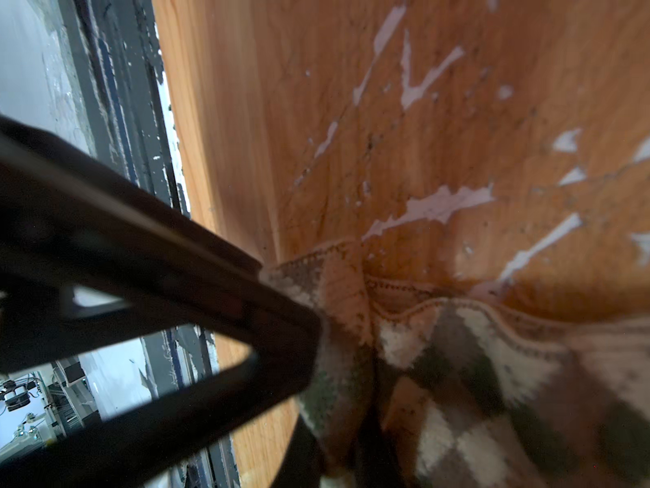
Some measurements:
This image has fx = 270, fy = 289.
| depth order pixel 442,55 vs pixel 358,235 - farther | pixel 358,235 |
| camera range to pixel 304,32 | 8.0 cm |
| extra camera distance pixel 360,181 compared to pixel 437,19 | 2.2 cm |
